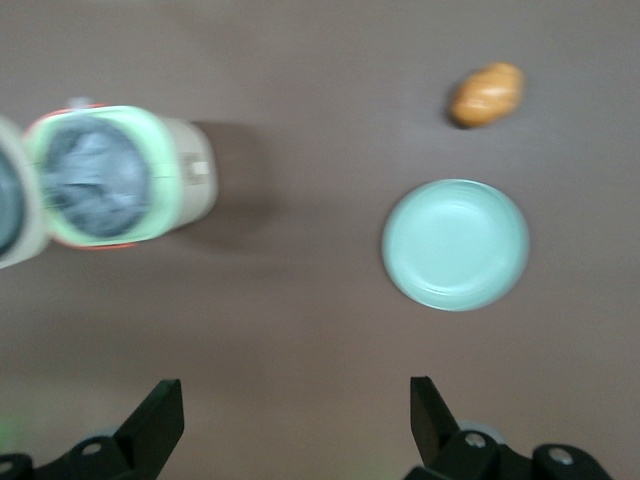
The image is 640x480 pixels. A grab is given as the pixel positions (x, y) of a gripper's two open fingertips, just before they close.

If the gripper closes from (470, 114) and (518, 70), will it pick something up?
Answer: No

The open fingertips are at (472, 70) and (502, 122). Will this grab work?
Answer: Yes

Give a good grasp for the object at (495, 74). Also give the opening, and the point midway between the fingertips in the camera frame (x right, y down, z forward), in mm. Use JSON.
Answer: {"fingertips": [[469, 70], [498, 125]], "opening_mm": 86, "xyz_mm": [222, -198, 532]}

